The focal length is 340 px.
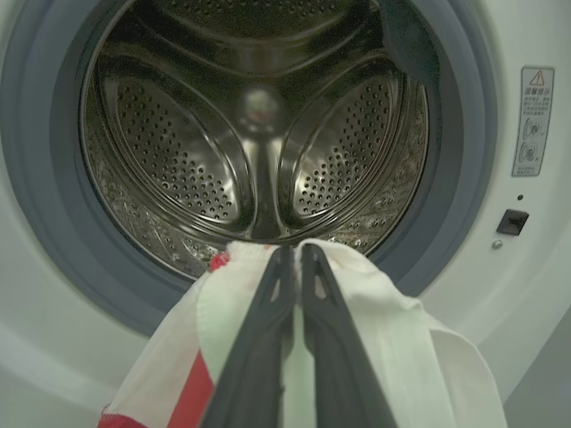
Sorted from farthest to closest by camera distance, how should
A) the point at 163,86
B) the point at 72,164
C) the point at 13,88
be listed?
the point at 163,86, the point at 72,164, the point at 13,88

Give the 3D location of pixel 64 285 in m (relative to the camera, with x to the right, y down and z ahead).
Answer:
(-0.156, 0.050, 0.249)

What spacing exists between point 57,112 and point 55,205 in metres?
0.059

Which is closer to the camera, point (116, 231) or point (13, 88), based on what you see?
point (13, 88)

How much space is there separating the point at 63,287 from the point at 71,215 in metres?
0.057

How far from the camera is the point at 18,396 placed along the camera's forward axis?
0.886ft

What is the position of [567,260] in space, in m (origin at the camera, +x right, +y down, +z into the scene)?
(0.230, 0.039, 0.261)

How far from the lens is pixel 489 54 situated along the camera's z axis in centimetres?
19.8

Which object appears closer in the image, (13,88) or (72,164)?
(13,88)

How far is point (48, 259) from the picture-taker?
0.238 m

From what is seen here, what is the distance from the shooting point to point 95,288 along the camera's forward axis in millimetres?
250

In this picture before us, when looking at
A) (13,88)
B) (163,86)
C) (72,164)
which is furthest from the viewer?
(163,86)

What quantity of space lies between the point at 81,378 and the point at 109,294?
0.089 metres

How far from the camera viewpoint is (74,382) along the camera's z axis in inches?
11.11

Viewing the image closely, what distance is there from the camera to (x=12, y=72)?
180 millimetres

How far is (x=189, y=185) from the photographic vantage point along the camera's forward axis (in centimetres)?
52.8

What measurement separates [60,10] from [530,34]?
271mm

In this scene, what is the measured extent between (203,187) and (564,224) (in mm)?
455

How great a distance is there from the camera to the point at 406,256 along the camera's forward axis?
0.926 ft

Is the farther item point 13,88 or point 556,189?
point 556,189

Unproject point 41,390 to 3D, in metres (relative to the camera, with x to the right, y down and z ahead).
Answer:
(-0.185, 0.134, 0.269)

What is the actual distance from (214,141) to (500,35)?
405 mm

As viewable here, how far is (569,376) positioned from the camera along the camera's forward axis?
2.471 ft
